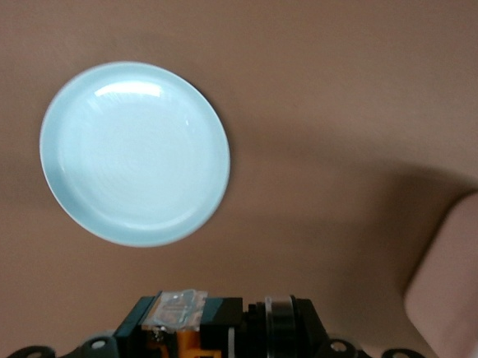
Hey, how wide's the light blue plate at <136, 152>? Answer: 18.6 centimeters
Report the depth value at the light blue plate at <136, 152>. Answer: 33.2 centimeters
